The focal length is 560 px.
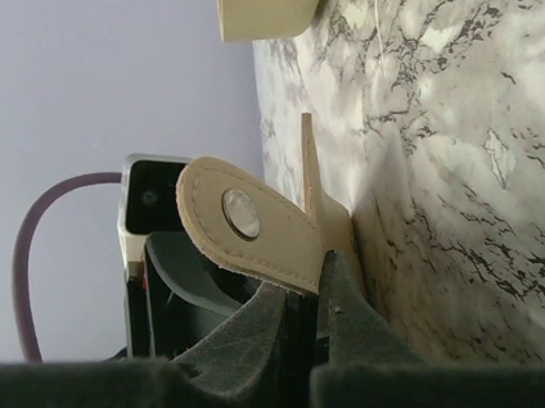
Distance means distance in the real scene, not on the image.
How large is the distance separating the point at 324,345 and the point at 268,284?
33 mm

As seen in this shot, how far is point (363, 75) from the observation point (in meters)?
0.19

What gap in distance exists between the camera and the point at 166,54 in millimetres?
725

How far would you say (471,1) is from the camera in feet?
0.34

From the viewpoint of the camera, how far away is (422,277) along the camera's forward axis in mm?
151

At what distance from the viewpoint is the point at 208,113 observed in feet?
2.46

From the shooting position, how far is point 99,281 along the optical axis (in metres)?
0.79

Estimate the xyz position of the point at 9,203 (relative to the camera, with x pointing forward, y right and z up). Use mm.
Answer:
(752, -332, 1)

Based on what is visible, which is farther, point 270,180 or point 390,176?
point 270,180

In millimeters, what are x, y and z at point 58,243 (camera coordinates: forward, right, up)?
(770, -278, -51)

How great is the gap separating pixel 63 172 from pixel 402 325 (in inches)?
25.79

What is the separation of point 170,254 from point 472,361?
0.553ft

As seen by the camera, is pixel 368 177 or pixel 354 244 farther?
pixel 354 244

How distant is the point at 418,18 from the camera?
0.13 m

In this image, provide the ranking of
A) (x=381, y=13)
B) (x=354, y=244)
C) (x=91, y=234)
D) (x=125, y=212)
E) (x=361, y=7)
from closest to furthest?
(x=381, y=13) < (x=361, y=7) < (x=354, y=244) < (x=125, y=212) < (x=91, y=234)

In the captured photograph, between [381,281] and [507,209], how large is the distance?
10.1cm

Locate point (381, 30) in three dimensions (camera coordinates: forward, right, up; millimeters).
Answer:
(164, 33, 52)

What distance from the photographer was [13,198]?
75.1 centimetres

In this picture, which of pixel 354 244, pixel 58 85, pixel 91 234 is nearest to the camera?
pixel 354 244

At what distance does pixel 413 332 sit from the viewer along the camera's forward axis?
0.544 feet

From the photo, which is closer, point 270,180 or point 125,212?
point 125,212

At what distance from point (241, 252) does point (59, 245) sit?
726 mm

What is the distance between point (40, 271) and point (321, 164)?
59.7 centimetres
